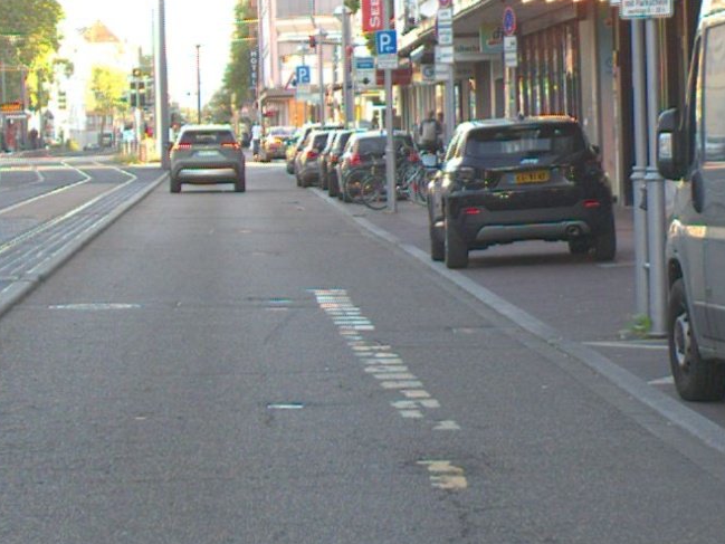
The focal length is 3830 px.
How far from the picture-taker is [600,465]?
55.4 feet

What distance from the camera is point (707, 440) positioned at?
18322 mm

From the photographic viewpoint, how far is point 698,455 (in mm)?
17568

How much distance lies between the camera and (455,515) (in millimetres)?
14815

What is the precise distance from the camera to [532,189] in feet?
129

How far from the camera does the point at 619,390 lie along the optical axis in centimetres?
2164

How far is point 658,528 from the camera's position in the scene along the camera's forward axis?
14453 mm

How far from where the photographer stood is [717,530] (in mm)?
14394
